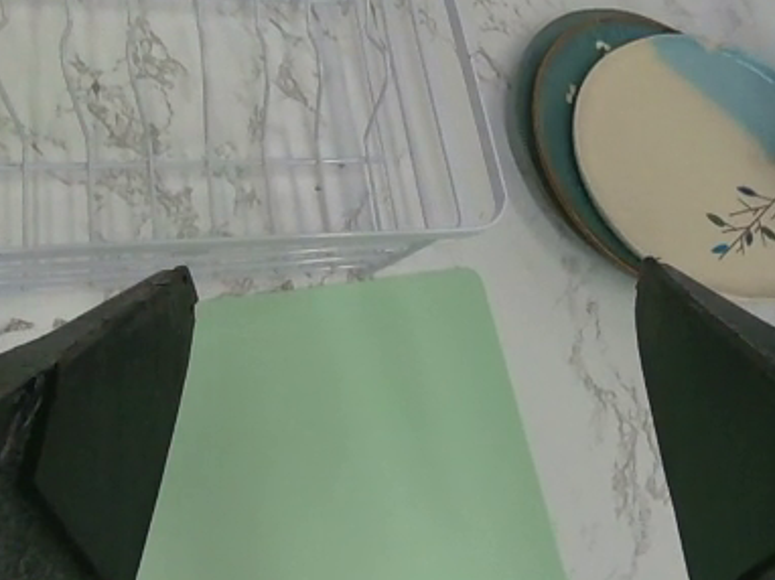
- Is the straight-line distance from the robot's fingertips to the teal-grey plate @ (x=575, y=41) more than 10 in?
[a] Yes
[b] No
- a
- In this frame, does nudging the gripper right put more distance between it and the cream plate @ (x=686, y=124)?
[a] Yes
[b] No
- b
